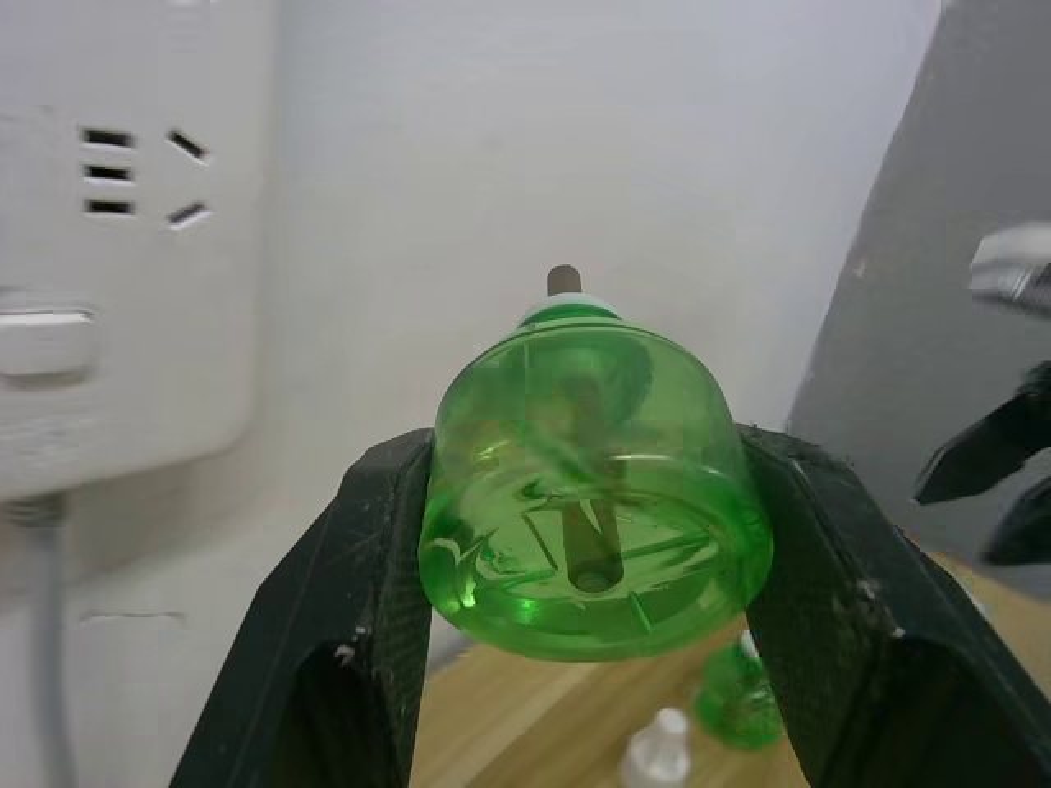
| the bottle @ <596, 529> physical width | 4.8 cm. |
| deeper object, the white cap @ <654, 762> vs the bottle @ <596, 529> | The white cap. |
